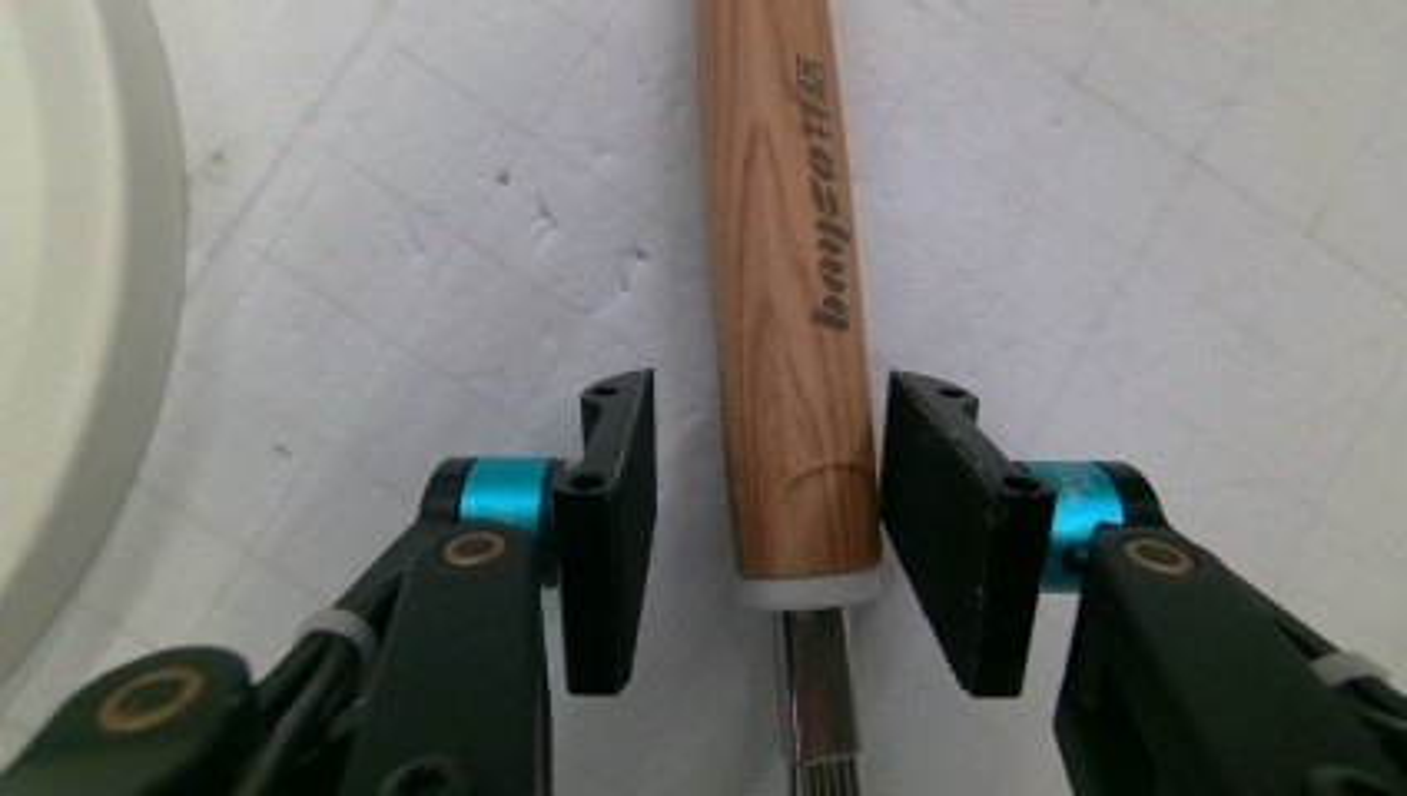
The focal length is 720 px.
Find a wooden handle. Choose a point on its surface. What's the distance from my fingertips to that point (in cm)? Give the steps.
Where the fingertips would meet: at (765, 446), depth ≈ 11.4 cm
Wooden handle: at (798, 432), depth ≈ 8.3 cm
Forward = object depth - fingertip depth = 8.3 - 11.4 = -3.1 cm
Right of the fingertips ≈ 0.1 cm
Down from the fingertips ≈ -0.4 cm
Distance = √(forward² + right² + down²) = √((-3.1)² + 0.1² + (-0.4)²) = 3.1 cm
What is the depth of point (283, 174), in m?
0.113
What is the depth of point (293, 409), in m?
0.111
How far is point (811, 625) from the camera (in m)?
0.084
